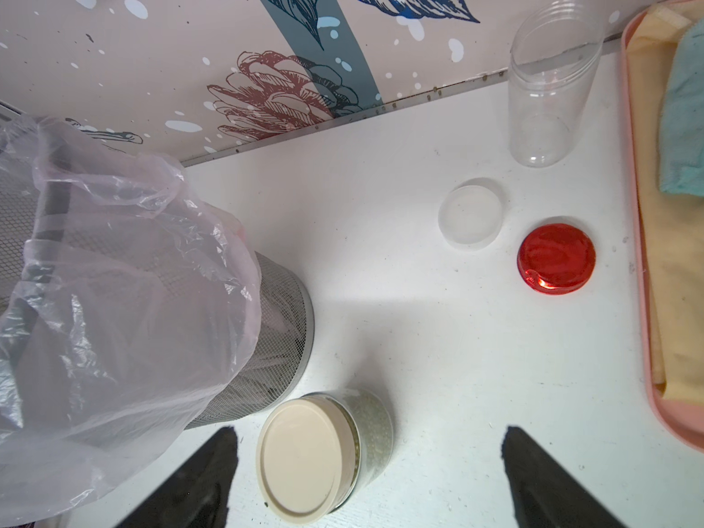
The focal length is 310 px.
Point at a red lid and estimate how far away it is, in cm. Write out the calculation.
Position in the image: (557, 252)
Edges: (556, 223), (556, 294)
Apparent span = 294 − 223 = 71 px
True span ≈ 6.4 cm
Distance = focal length × true span / apparent span = 310 × 6.4 / 71 = 27.9 cm
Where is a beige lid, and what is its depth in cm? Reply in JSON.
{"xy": [306, 454], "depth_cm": 23.0}
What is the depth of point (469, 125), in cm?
37.3
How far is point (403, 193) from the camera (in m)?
0.39
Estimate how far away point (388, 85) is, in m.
0.44
